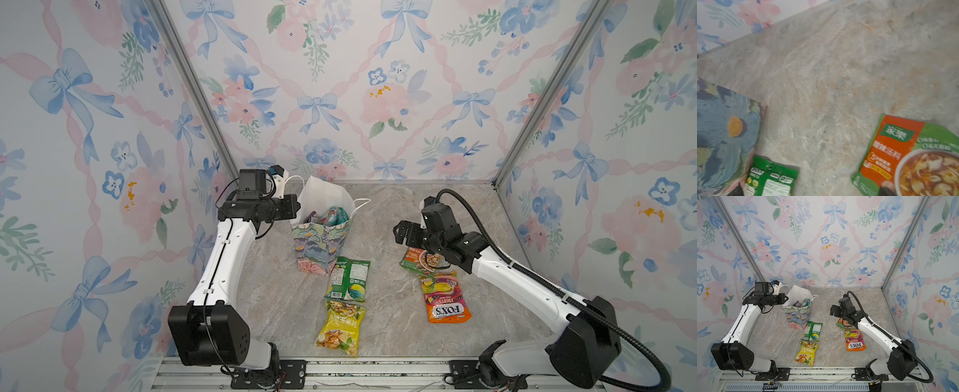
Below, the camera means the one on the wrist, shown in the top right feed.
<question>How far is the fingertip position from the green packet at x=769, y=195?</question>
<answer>9.0 inches</answer>
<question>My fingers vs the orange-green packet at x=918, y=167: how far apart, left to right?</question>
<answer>6.3 inches to the right</answer>
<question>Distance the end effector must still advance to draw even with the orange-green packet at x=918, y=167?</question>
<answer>3.5 inches</answer>
